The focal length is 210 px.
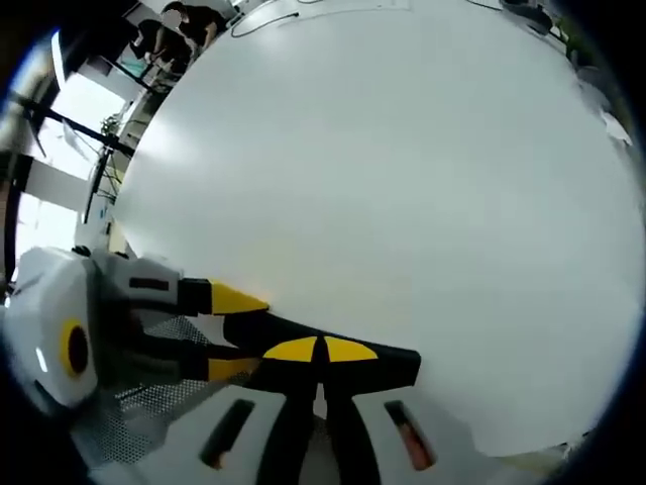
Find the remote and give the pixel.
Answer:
[250, 329]

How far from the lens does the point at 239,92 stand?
9.78 inches

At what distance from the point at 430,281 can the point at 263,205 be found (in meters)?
0.148

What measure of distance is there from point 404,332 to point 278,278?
0.337 ft

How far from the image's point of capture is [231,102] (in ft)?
0.815

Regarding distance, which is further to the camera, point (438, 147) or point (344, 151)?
point (344, 151)

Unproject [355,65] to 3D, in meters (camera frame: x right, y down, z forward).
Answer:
(0.039, -0.205, 0.178)

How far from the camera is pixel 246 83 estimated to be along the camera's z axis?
249 mm

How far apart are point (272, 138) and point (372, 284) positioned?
170mm

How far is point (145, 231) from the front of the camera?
0.924ft

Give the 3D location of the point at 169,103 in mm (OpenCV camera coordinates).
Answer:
(-465, -429, 414)

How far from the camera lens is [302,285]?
157 millimetres

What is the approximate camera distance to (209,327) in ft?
0.568

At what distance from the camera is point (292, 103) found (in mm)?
198

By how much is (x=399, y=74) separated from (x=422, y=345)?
9.64 inches

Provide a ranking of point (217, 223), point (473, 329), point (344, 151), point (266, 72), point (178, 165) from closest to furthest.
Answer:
point (473, 329) → point (344, 151) → point (217, 223) → point (266, 72) → point (178, 165)

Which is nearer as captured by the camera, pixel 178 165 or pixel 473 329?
pixel 473 329

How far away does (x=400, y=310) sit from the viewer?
12.9cm
